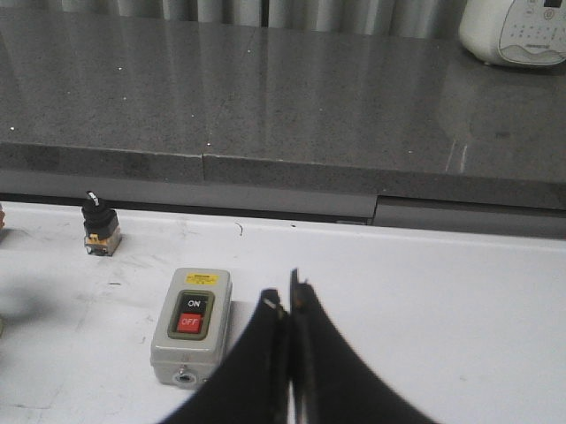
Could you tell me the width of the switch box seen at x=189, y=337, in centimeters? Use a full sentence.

The real-world width of the switch box seen at x=189, y=337 is close to 5.8 centimeters.

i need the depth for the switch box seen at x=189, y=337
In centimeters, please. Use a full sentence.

Relative to the camera, the switch box seen at x=189, y=337 sits at a depth of 36.2 centimeters.

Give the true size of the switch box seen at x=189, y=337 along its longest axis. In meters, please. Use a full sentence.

The true length of the switch box seen at x=189, y=337, not its pixel size, is 0.107 meters.

